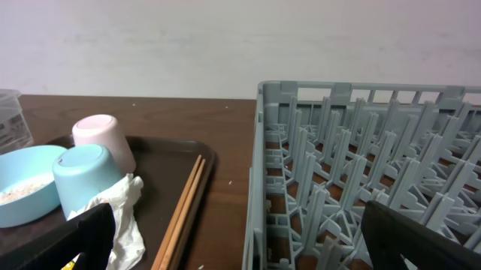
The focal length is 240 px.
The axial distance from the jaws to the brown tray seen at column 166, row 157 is 11 inches.
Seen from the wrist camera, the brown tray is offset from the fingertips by 5 inches to the left.
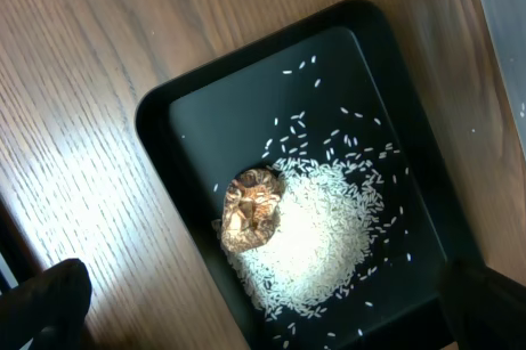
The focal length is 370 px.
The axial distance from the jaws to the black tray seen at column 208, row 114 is 8 inches.
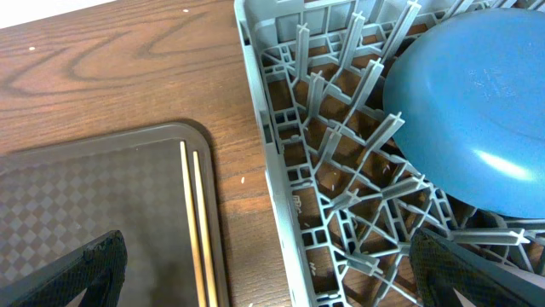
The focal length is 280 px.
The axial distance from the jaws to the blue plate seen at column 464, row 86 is 6 inches.
